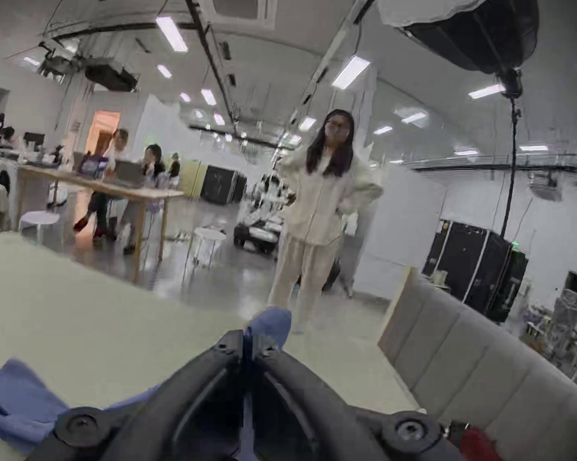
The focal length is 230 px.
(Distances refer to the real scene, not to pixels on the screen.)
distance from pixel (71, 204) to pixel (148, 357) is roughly 408 cm
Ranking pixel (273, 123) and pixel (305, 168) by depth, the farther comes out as pixel (273, 123).
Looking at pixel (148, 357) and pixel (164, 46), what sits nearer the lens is pixel (148, 357).
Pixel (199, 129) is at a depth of 713 cm.
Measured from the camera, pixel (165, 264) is 210 cm away.
